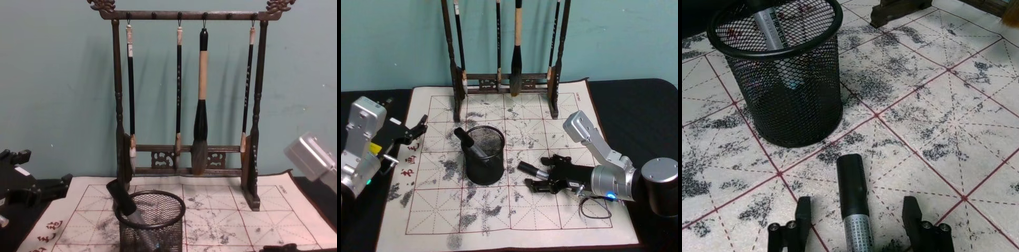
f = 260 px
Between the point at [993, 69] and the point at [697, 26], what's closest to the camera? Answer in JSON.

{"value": "point at [993, 69]"}

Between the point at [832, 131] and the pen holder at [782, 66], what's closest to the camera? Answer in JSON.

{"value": "pen holder at [782, 66]"}

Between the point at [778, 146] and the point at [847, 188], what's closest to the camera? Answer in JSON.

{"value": "point at [847, 188]"}

